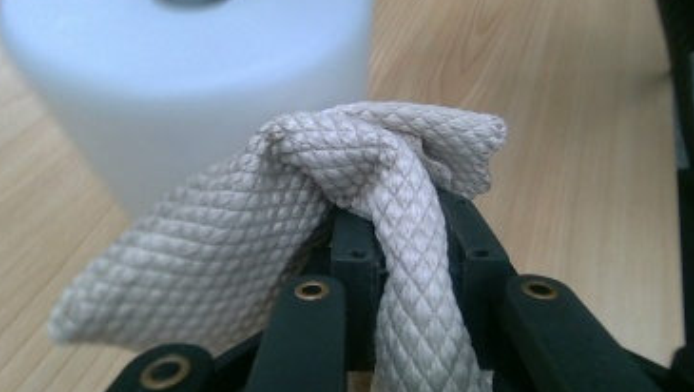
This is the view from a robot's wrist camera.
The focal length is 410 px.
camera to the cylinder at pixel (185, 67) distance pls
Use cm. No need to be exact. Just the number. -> 8
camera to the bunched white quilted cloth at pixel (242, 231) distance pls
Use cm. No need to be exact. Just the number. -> 8
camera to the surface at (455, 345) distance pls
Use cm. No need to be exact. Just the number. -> 7
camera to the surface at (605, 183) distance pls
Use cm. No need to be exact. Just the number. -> 22
